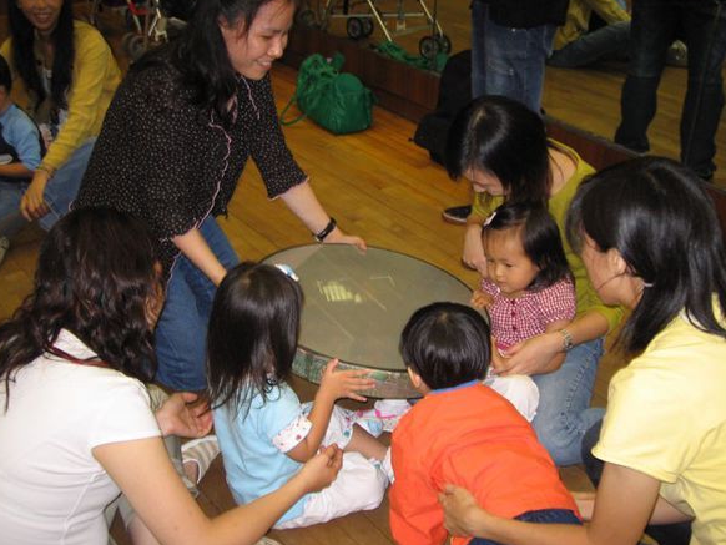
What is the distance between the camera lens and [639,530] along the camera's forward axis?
3.94ft

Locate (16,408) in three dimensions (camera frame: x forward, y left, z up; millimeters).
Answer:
(1183, 547, -215)

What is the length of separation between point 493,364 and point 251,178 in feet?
6.80

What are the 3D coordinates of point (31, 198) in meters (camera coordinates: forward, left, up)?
(2.68, 1.19, 0.26)

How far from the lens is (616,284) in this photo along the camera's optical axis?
1.26m

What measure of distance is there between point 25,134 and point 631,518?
2.62 m

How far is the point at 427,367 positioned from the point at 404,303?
14.5 inches

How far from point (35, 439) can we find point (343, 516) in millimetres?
932

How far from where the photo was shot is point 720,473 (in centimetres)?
118

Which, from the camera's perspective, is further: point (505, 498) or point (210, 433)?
point (210, 433)

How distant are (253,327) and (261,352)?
60 millimetres

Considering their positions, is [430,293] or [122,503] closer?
[122,503]

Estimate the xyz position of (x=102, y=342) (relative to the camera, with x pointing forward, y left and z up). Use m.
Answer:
(1.26, 0.44, -0.12)

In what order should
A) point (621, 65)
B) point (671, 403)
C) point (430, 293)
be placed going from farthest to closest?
point (621, 65) > point (430, 293) > point (671, 403)

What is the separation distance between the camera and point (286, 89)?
473 centimetres

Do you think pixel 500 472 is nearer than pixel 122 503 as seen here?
Yes

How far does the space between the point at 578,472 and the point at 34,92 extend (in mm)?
2433

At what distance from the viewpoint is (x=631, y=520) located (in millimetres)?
1191

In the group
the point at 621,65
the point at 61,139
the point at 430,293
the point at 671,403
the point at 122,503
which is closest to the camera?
the point at 671,403

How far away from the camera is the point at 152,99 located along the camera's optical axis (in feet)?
5.76

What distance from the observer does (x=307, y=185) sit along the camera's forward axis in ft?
7.32

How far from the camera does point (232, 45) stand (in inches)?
67.3

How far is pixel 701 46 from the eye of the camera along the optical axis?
2.91 meters
